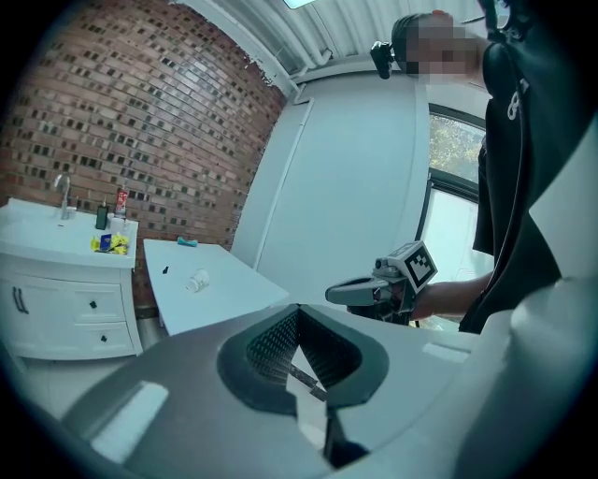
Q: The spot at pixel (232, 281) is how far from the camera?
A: 67.9 cm
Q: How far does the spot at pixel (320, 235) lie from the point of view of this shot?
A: 91.5 cm
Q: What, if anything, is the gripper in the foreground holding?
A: The gripper in the foreground does not appear to be holding any object.
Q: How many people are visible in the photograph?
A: One person.
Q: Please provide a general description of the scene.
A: The photograph shows a room with a patterned brick wall, a white sink cabinet bearing bottles and other small items, and a white table with a few objects on it. On the right, a person in dark clothing holds a device bearing a black-and-white square marker. A dark, textured gripper is in the foreground, and windows are visible behind the person.
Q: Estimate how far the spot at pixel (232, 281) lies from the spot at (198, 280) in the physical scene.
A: 21.5 cm
